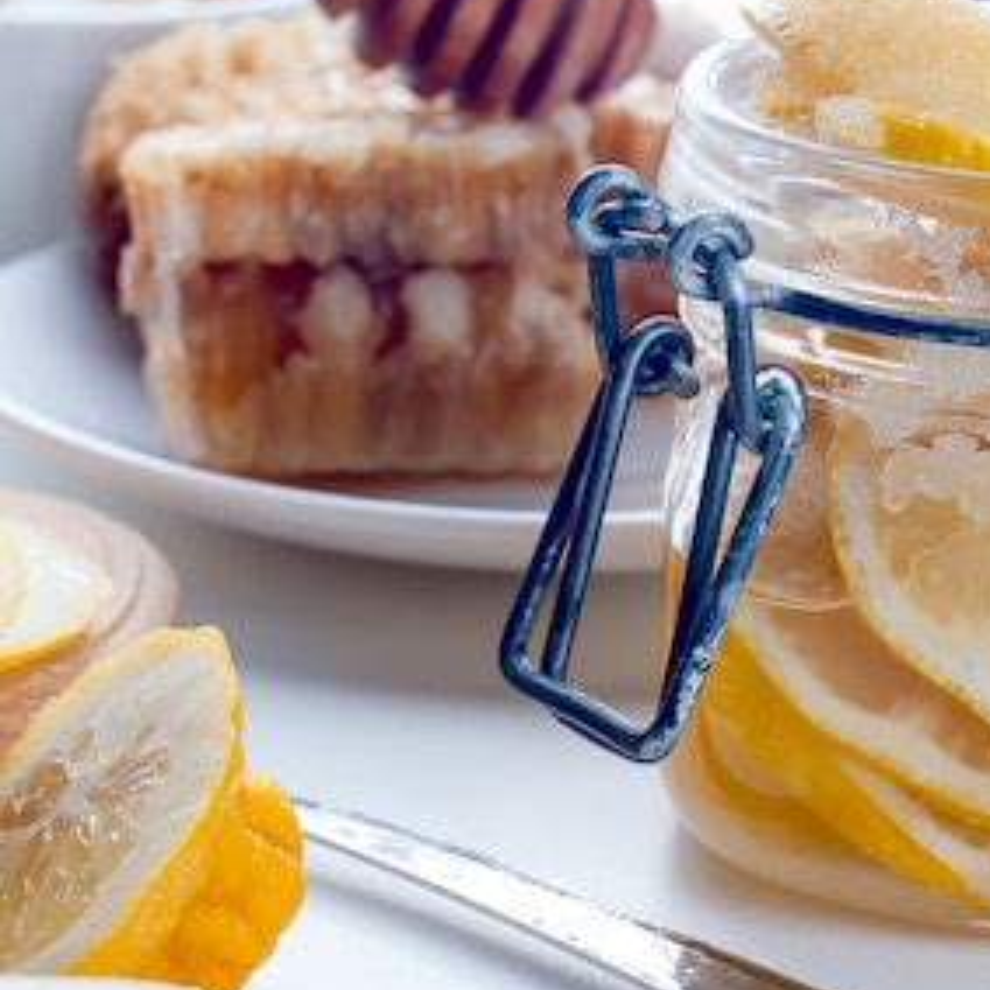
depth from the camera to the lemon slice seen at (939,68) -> 48.7 cm
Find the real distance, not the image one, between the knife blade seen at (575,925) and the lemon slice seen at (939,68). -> 9.9 cm
